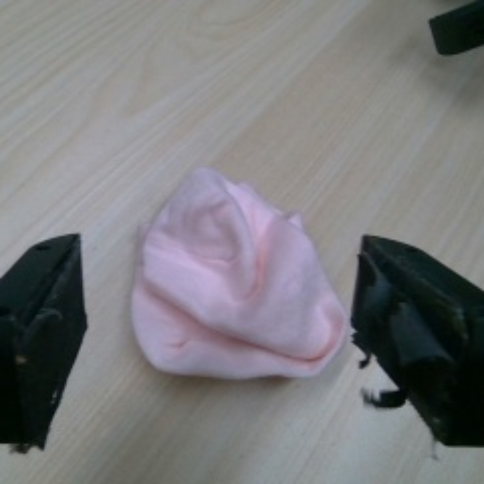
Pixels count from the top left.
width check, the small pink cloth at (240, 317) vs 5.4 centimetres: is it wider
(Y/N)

Y

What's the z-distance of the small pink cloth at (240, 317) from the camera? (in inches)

Around 7.1 inches

